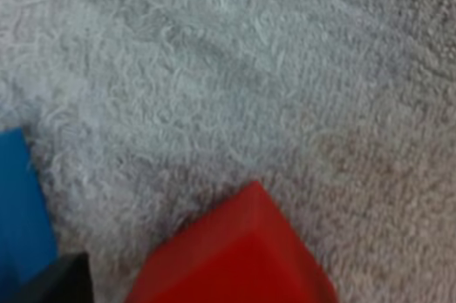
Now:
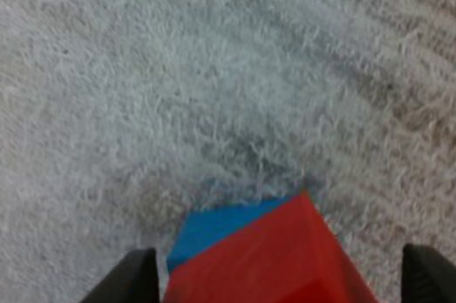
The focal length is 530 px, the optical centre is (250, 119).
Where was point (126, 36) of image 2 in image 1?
out of view
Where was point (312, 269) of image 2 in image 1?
on the gripper
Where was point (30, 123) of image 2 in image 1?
out of view
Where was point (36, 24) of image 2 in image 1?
out of view
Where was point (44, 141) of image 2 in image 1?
out of view
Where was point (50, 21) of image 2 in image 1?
out of view
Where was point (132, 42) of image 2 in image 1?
out of view
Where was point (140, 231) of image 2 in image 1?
out of view
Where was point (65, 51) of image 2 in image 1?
out of view
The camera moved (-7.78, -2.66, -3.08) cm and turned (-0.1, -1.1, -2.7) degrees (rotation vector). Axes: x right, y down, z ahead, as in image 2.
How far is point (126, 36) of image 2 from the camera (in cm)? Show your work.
Match in image 1: out of view, so can't triangulate
Depth: about 17.3 cm
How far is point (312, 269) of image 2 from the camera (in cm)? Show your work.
Match in image 1: it moves with the camera, so can't triangulate
Depth: about 9.3 cm
